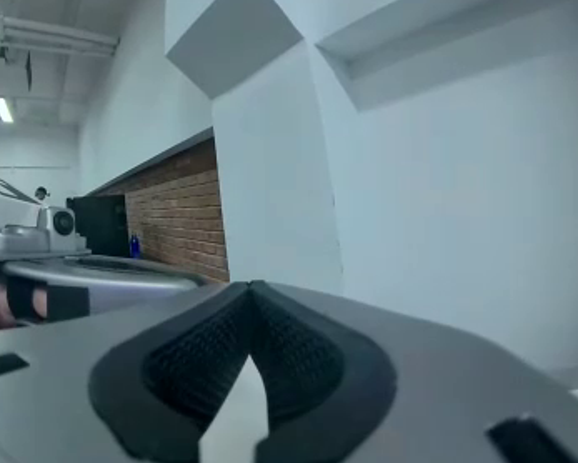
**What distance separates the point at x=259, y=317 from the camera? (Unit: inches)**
4.4 inches

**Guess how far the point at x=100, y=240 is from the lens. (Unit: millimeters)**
1340 millimeters

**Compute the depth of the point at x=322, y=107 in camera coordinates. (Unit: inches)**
19.1 inches

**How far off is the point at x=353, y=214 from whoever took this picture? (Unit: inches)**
22.3 inches

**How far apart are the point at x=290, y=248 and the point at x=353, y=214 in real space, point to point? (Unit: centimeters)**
16.4 centimeters

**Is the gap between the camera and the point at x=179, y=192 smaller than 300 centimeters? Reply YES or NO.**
YES

